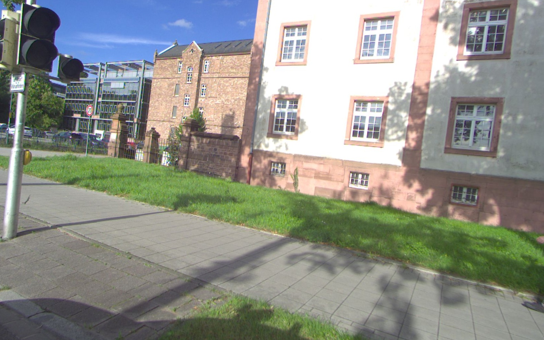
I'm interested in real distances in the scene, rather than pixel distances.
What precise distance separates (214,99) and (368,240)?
52.6 m

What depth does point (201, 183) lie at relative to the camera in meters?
12.1

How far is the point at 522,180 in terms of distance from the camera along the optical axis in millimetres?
12069

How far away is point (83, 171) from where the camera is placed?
11580 mm

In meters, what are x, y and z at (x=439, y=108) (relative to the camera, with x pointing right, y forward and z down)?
(6.27, 13.28, -2.24)

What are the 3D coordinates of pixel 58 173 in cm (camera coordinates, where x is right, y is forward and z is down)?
(-672, 1037, 10)

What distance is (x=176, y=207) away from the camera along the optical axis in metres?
7.57

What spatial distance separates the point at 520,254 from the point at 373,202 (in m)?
6.28

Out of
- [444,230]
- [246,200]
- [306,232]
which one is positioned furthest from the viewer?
[246,200]

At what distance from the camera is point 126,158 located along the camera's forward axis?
21.4 m

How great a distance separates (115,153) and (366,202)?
1614 centimetres

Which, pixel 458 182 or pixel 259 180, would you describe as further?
pixel 259 180

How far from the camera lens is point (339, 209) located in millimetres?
9968

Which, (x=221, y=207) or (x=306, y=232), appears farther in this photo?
(x=221, y=207)

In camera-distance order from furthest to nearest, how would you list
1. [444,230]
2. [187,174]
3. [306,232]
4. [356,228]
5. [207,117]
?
[207,117] > [187,174] > [444,230] > [356,228] > [306,232]

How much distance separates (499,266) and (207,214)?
518 cm

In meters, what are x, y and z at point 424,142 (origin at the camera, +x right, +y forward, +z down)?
(5.79, 13.44, -1.00)

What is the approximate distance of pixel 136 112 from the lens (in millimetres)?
65308

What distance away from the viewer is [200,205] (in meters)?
7.61

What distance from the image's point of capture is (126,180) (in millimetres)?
10135

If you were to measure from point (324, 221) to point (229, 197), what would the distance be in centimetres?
306

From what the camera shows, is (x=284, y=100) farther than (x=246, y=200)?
Yes

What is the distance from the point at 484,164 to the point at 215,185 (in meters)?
9.49
